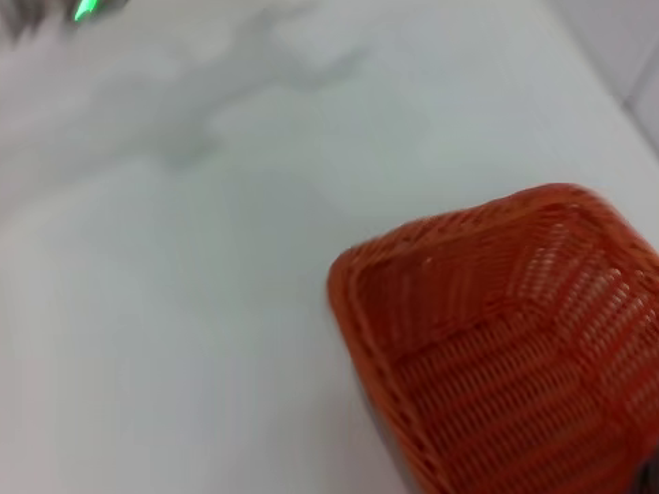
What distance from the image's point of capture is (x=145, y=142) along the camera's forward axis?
57.0 cm

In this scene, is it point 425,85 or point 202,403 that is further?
point 425,85

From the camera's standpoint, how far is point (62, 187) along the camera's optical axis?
1.742 ft

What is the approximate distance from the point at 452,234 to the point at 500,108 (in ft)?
0.795

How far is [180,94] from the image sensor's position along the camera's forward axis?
0.605 metres

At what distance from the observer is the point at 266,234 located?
21.36 inches

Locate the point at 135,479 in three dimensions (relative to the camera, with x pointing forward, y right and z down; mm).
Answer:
(425, -98, 118)

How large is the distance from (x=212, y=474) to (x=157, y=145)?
0.238m

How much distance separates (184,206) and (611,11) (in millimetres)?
418

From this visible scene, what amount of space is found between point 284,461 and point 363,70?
347mm

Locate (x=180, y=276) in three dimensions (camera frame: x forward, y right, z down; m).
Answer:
(0.508, -0.091, 0.018)

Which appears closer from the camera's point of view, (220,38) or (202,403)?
(202,403)

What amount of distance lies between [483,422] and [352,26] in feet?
1.204

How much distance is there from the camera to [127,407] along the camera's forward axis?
44.9 cm

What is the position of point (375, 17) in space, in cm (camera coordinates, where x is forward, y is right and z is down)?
(71.7, 4.0, -19.9)

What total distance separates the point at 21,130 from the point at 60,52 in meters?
0.081

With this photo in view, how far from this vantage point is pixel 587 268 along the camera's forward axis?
0.520 metres

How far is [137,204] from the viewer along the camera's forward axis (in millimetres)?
536

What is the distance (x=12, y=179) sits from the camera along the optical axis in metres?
0.527

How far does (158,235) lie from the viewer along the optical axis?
524 mm
